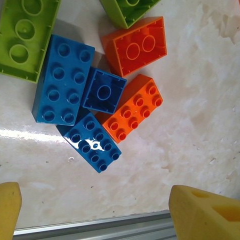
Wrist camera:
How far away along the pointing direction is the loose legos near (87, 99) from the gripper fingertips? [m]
0.082
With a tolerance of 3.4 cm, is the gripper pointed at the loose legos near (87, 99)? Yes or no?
Yes.
